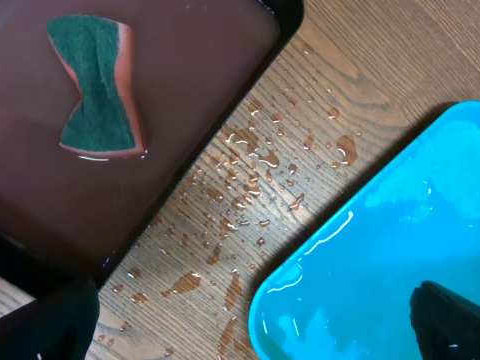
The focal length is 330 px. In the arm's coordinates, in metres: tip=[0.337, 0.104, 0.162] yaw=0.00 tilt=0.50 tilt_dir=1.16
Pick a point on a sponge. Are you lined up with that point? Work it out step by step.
Sponge: at (91, 39)
Where the gripper would land: (209, 222)
Gap right in the image ≈ -0.081 m
Gap up in the image ≈ 0.125 m
Image right, in the arm's axes = (cos(yaw), sin(yaw)) = (cos(0.00), sin(0.00)) = (1.000, 0.000)
Image up, in the arm's axes = (-sin(yaw), cos(yaw)) = (0.000, 1.000)
Move = gap right × image right + gap up × image up = -0.081 × (1.000, 0.000) + 0.125 × (0.000, 1.000) = (-0.081, 0.125) m
New position = tip + move = (0.337, 0.104) + (-0.081, 0.125) = (0.256, 0.229) m
Distance to move = √((-0.081)² + 0.125²) = 0.149 m
Lined up (within 0.02 m)? 0.149 ≥ 0.02, so no
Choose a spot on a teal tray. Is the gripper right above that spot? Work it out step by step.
Teal tray: at (458, 220)
Where the gripper would land: (209, 222)
Gap right in the image ≈ 0.231 m
Gap up in the image ≈ -0.002 m
Image right, in the arm's axes = (cos(yaw), sin(yaw)) = (cos(0.00), sin(0.00)) = (1.000, 0.000)
Image up, in the arm's axes = (-sin(yaw), cos(yaw)) = (0.000, 1.000)
Move = gap right × image right + gap up × image up = 0.231 × (1.000, 0.000) + (-0.002) × (0.000, 1.000) = (0.231, -0.002) m
New position = tip + move = (0.337, 0.104) + (0.231, -0.002) = (0.568, 0.102) m
Distance to move = √(0.231² + (-0.002)²) = 0.231 m
Lined up (within 0.02 m)? 0.231 ≥ 0.02, so no
